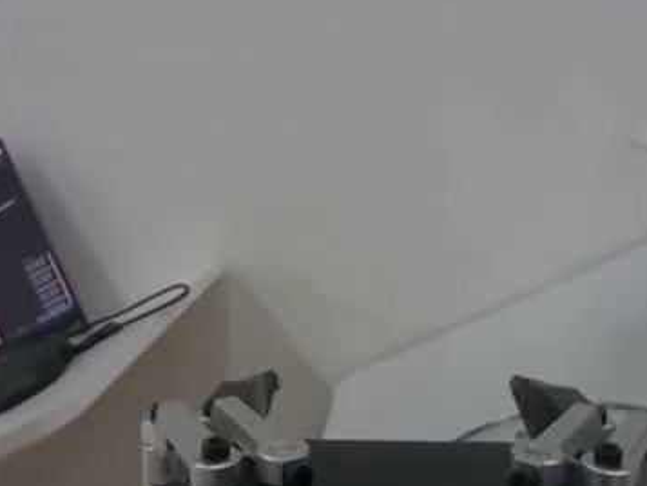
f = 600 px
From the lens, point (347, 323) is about 0.740 m away.
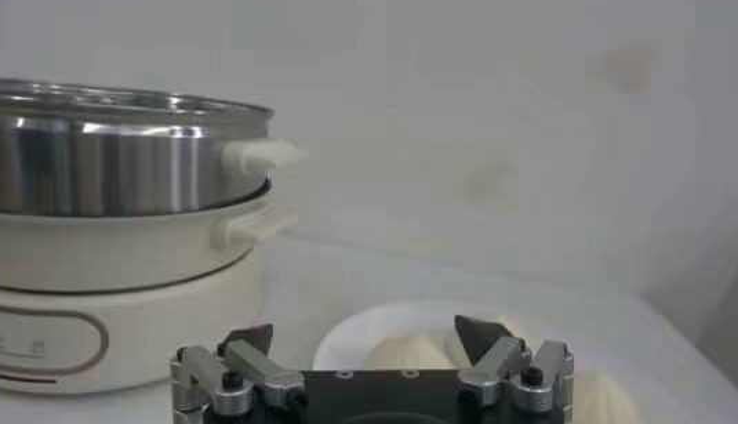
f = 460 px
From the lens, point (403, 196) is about 0.725 m away.
